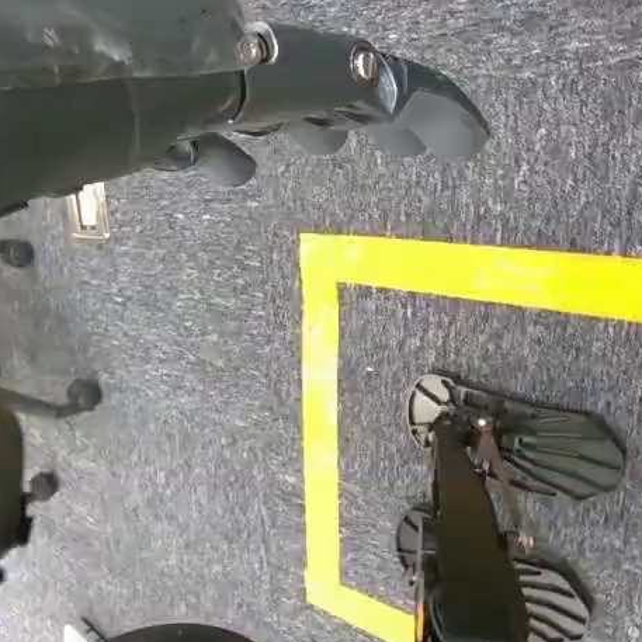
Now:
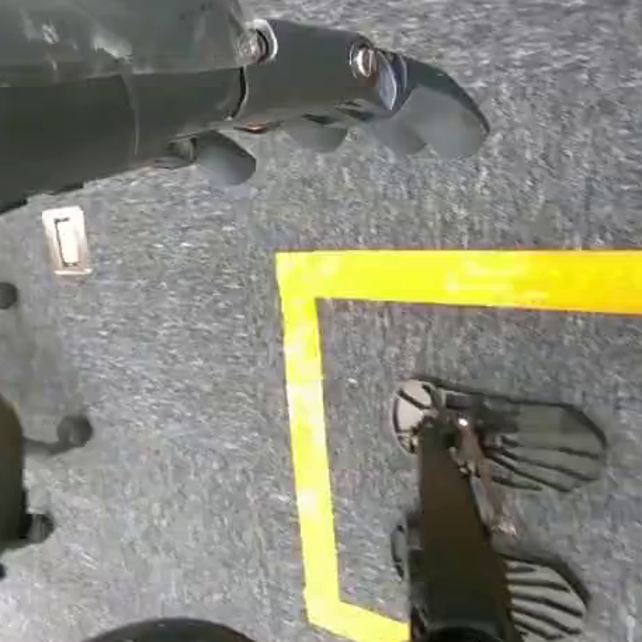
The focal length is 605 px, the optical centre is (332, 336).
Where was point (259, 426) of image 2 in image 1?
[270, 405]
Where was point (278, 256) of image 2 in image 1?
[303, 236]
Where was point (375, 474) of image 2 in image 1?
[386, 463]
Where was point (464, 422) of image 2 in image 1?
[482, 421]
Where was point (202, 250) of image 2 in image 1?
[224, 224]
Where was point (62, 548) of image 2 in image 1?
[66, 508]
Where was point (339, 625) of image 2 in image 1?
[337, 608]
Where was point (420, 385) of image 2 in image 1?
[439, 380]
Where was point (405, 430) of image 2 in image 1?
[420, 423]
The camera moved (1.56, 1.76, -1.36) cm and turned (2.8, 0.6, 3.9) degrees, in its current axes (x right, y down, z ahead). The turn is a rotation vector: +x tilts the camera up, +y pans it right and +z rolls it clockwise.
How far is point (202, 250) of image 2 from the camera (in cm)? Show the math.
Match in image 1: (224, 224)
Lens distortion: small
Corrected for the turn = (224, 224) rotated by (-2.8, -0.6, -3.9) degrees = (212, 262)
Parallax in y = 262 - 250 = 12 px
Pixels from centre = 262 - 336 = -74 px
Depth = (focal length * move down - pixels from centre * move ahead) / parallax = (605 * 1.76 - (-74) * (-1.36)) / 12 = (1064.8 - 100.64) / 12 = 964.16 / 12 = 80.3 cm
